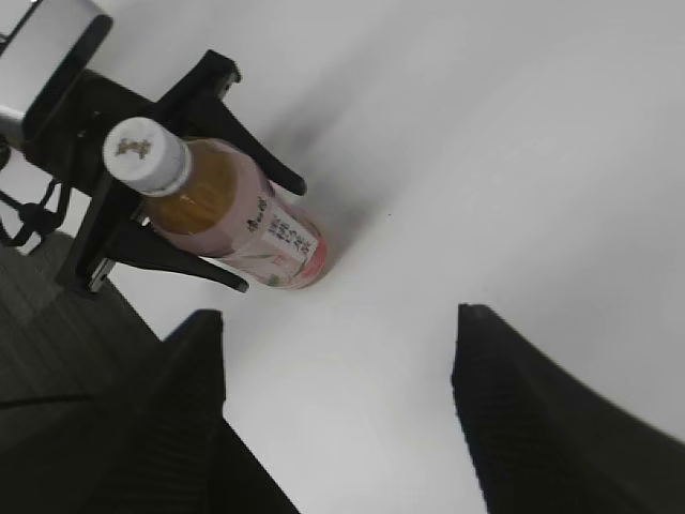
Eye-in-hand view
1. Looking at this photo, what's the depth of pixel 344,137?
45.3 centimetres
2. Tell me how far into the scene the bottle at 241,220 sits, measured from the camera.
26.8 centimetres
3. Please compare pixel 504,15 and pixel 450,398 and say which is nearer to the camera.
pixel 450,398
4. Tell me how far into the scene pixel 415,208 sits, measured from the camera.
42.1 centimetres
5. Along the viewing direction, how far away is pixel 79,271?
28.7 centimetres
